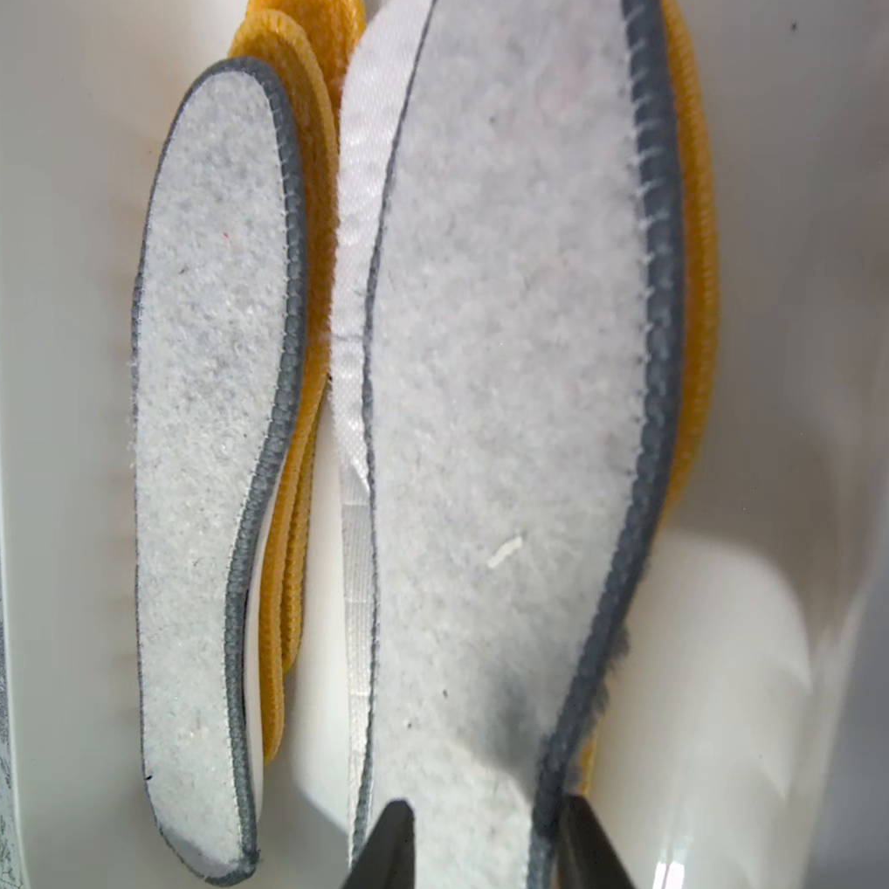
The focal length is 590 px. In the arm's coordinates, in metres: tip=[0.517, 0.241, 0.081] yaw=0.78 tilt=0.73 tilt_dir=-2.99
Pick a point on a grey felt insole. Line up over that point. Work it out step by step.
Grey felt insole: at (223, 265)
Spot straight below the gripper: (532, 789)
Gap right in the image ~ -0.108 m
Gap up in the image ~ 0.108 m
Image right, in the arm's axes = (cos(yaw), sin(yaw)) = (cos(0.78), sin(0.78)) = (0.711, 0.703)
Image up, in the arm's axes = (-sin(yaw), cos(yaw)) = (-0.703, 0.711)
Move = gap right * image right + gap up * image up = -0.108 * (0.711, 0.703) + 0.108 * (-0.703, 0.711) = (-0.153, 0.001) m
Goal = tip + move = (0.517, 0.241) + (-0.153, 0.001) = (0.364, 0.242) m
Length of the move = sqrt((-0.153)**2 + 0.001**2) = 0.153 m
Lined up before moving (within 0.02 m)? 0.153 >= 0.02, so no
